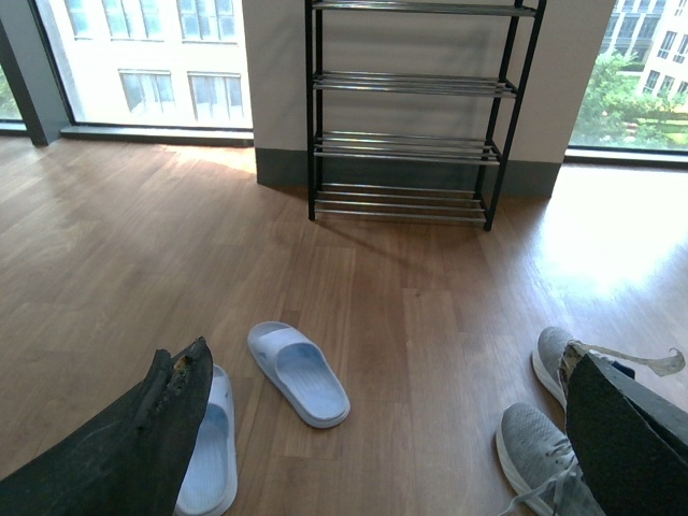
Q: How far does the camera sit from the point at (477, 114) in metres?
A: Roughly 1.27 meters
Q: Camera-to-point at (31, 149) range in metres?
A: Roughly 1.72 meters
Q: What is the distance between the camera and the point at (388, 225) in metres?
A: Roughly 1.19 meters
